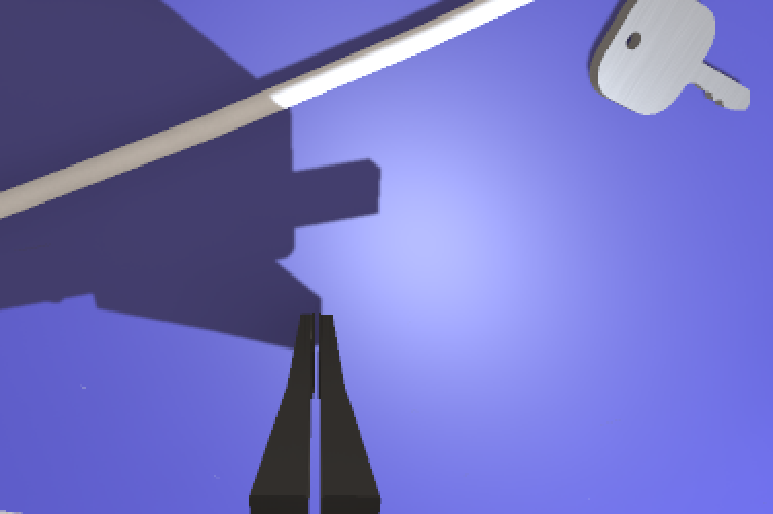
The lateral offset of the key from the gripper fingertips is 8.5 cm to the right.
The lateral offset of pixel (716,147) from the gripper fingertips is 11.4 cm to the right.
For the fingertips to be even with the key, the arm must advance 1.8 cm.
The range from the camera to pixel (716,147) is 16.1 cm.
